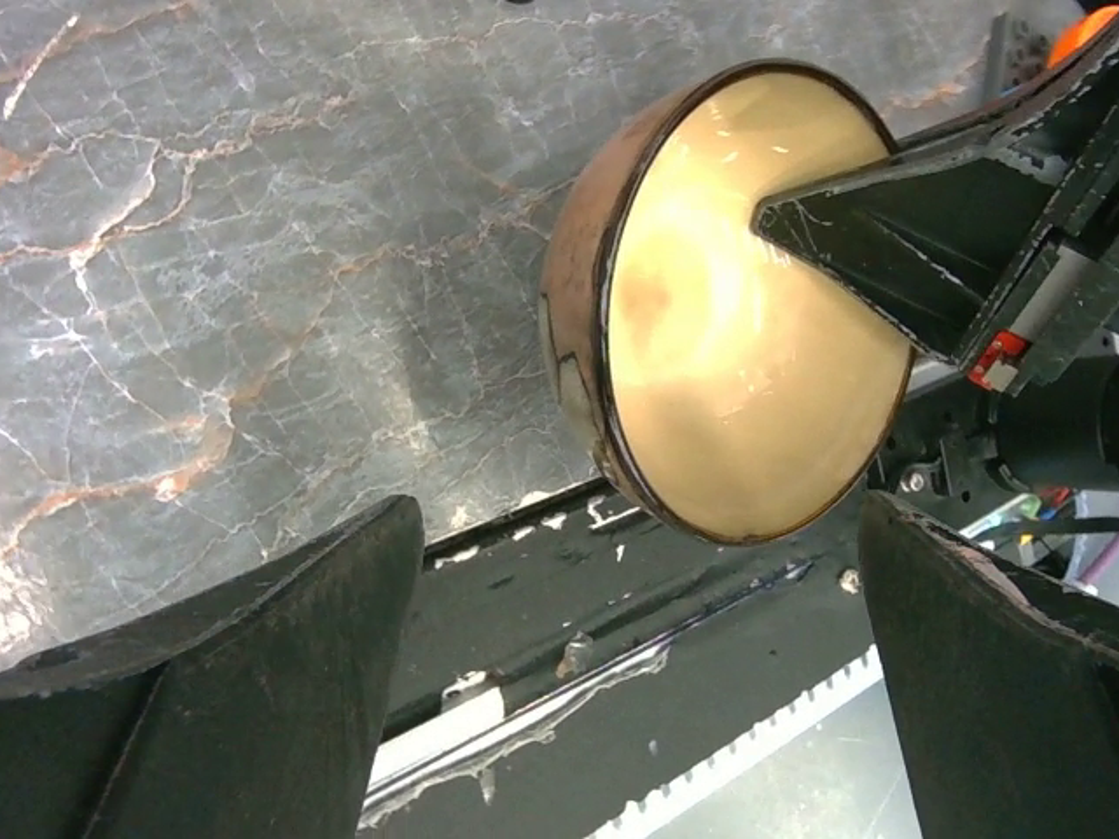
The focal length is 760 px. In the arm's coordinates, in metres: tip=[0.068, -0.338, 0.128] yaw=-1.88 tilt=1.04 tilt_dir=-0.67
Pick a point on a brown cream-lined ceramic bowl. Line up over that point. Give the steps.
Brown cream-lined ceramic bowl: pixel (729, 367)
Where the gripper would land: (456, 496)
Offset right in the image ≈ 0.085 m
Offset up in the image ≈ 0.043 m
Image right, in the arm's axes = (cos(yaw), sin(yaw)) = (cos(-1.88), sin(-1.88)) = (-0.304, -0.953)
Image up, in the arm's axes = (-sin(yaw), cos(yaw)) = (0.953, -0.304)
Move = offset right × image right + offset up × image up = 0.085 × (-0.304, -0.953) + 0.043 × (0.953, -0.304) = (0.015, -0.094) m
Goal = tip + move = (0.068, -0.338) + (0.015, -0.094) = (0.083, -0.432) m
Length of the move = √(0.015² + (-0.094)²) = 0.095 m
Lined up already (within 0.02 m)? 0.095 ≥ 0.02, so no
